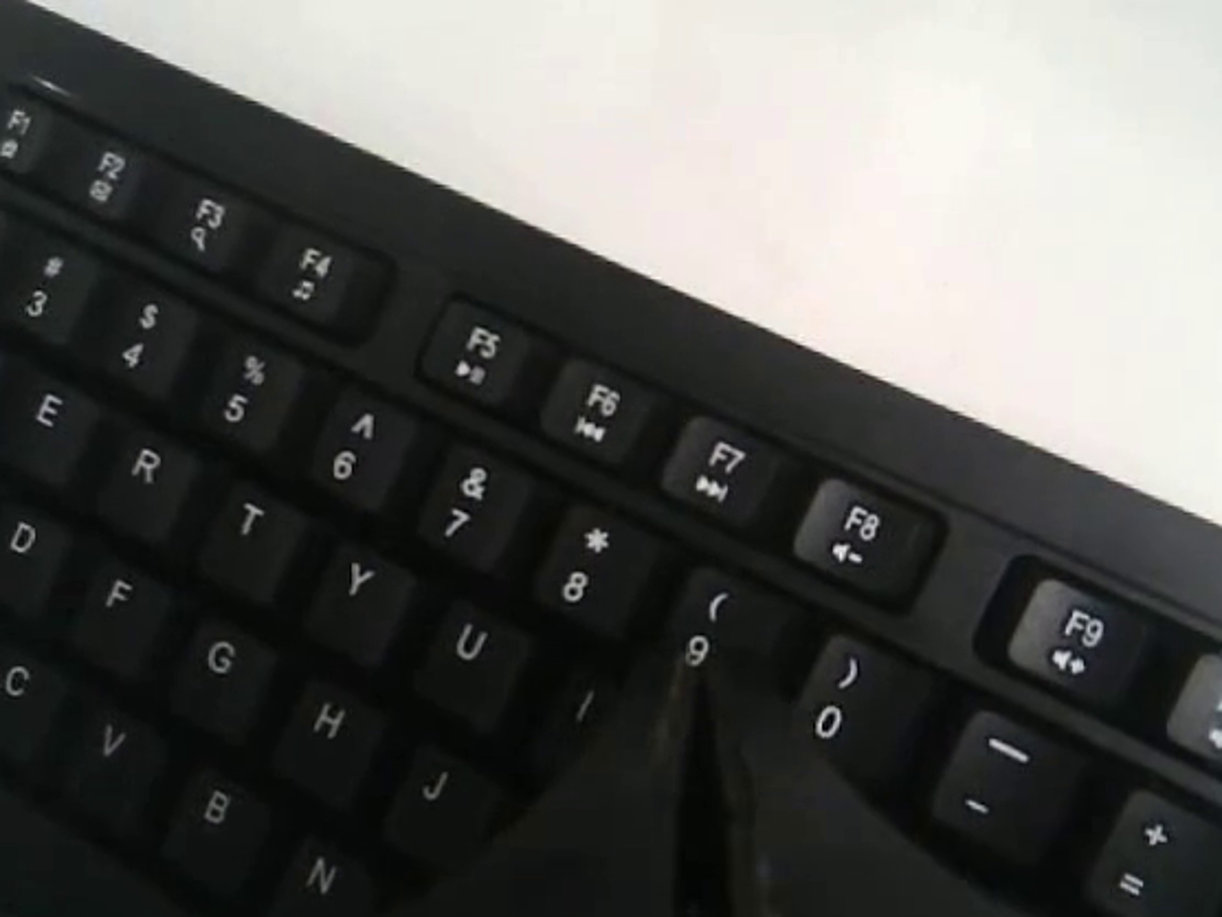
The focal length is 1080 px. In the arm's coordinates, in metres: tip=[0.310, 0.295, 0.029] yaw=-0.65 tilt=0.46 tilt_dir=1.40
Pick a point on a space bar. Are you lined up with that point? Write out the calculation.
Space bar: at (62, 889)
Going straight down, the gripper lands at: (727, 752)
Error right in the image ≈ -0.101 m
Error up in the image ≈ -0.026 m
Image right, in the arm's axes = (cos(yaw), sin(yaw)) = (cos(-0.65), sin(-0.65)) = (0.796, -0.605)
Image up, in the arm's axes = (-sin(yaw), cos(yaw)) = (0.605, 0.796)
Move = error right × image right + error up × image up = -0.101 × (0.796, -0.605) + (-0.026) × (0.605, 0.796) = (-0.096, 0.040) m
Target = tip + move = (0.310, 0.295) + (-0.096, 0.040) = (0.214, 0.335) m
Length of the move = √((-0.096)² + 0.040²) = 0.104 m
Lined up (within 0.02 m)? 0.104 ≥ 0.02, so no
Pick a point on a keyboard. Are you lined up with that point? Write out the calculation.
Keyboard: at (361, 471)
Going straight down, the gripper lands at: (727, 752)
Error right in the image ≈ -0.054 m
Error up in the image ≈ 0.036 m
Image right, in the arm's axes = (cos(yaw), sin(yaw)) = (cos(-0.65), sin(-0.65)) = (0.796, -0.605)
Image up, in the arm's axes = (-sin(yaw), cos(yaw)) = (0.605, 0.796)
Move = error right × image right + error up × image up = -0.054 × (0.796, -0.605) + 0.036 × (0.605, 0.796) = (-0.021, 0.061) m
Target = tip + move = (0.310, 0.295) + (-0.021, 0.061) = (0.289, 0.356) m
Length of the move = √((-0.021)² + 0.061²) = 0.065 m
Lined up (within 0.02 m)? 0.065 ≥ 0.02, so no
